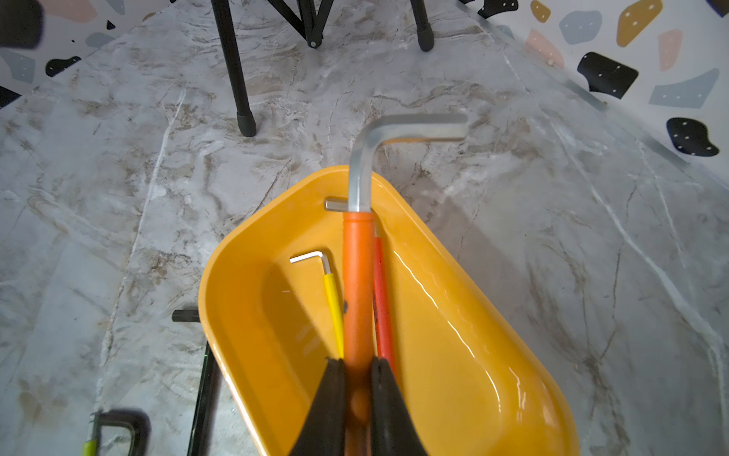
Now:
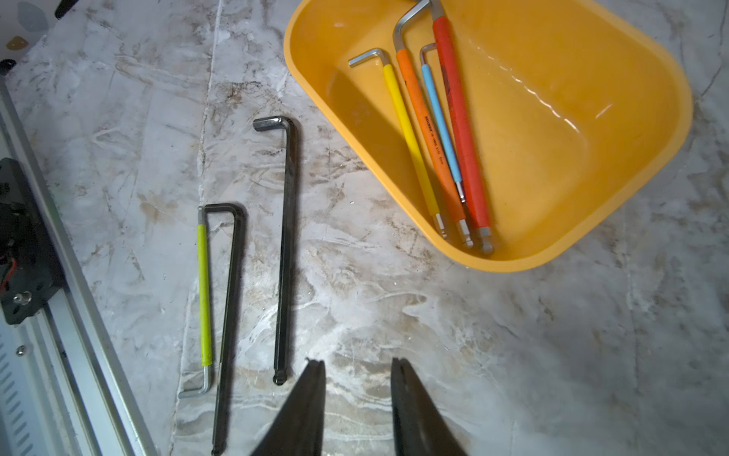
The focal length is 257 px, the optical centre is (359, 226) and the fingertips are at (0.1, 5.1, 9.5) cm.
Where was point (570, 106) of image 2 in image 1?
[488, 356]
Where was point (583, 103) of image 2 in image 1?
[500, 362]
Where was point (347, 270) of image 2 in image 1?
out of view
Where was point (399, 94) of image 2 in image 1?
[338, 311]
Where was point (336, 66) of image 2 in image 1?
[273, 260]
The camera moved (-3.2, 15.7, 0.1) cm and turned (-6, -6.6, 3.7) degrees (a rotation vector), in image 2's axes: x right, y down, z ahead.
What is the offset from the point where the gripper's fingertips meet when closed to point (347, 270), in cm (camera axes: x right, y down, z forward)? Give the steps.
Match in image 1: out of view, so can't triangulate
Depth by eye ≈ 22.1 cm
Right of the camera ≈ -1.0 cm
Down from the camera ≈ 3.5 cm
From the fingertips = (right, down, depth) - fingertips = (-1.0, 3.5, 22.1) - (0.1, 5.1, 9.5) = (-1.1, -1.6, 12.6) cm
Between the fingers? no
